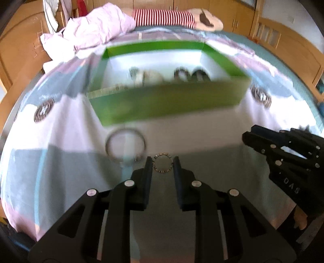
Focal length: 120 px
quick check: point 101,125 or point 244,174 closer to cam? point 244,174
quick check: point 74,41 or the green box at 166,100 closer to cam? the green box at 166,100
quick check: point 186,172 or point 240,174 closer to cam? point 186,172
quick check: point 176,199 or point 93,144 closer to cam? point 176,199
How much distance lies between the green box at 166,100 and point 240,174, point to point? 0.159 meters
